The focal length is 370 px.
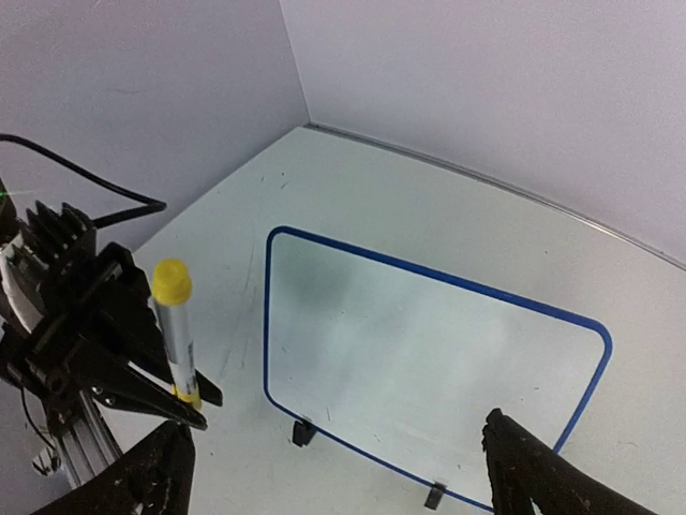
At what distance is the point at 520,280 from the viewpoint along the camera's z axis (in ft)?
1.53

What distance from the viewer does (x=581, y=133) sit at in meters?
0.45

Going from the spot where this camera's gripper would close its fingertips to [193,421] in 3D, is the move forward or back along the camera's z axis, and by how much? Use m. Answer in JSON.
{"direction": "forward", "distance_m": 0.077}

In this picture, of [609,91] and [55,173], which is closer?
[609,91]

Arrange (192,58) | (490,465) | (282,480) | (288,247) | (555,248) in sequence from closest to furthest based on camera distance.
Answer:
(490,465)
(288,247)
(282,480)
(555,248)
(192,58)

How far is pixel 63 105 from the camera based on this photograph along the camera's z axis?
0.48m

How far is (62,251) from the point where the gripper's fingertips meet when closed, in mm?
113

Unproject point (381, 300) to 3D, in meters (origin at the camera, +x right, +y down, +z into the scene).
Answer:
(0.037, 0.034, 0.296)

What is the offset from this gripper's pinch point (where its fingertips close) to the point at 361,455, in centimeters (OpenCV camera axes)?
(2.7, 16.1, 26.7)

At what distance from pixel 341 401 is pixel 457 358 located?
0.13 meters

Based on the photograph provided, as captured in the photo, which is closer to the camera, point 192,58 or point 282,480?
point 282,480

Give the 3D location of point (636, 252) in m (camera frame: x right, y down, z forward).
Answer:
(0.475, -0.010, 0.449)

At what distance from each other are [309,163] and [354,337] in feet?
1.68

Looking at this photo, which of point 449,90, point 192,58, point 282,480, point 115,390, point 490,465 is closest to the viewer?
point 490,465

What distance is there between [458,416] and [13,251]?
30.9 cm

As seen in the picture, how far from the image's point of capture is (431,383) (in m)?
0.28

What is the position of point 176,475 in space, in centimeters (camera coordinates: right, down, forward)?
(-3.8, 5.3, 7.4)

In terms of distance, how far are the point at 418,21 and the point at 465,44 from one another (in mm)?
90

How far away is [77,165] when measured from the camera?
1.782 feet

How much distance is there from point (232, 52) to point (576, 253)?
74.0 centimetres

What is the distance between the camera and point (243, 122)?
0.78 meters

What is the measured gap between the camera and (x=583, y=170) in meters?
0.49

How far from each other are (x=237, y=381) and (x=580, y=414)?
15.32 inches

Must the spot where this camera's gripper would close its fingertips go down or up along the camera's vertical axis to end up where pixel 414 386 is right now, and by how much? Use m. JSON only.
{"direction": "down", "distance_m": 0.056}

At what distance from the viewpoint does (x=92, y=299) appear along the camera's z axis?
0.17 m

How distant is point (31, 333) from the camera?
149 mm

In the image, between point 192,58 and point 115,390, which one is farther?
point 192,58
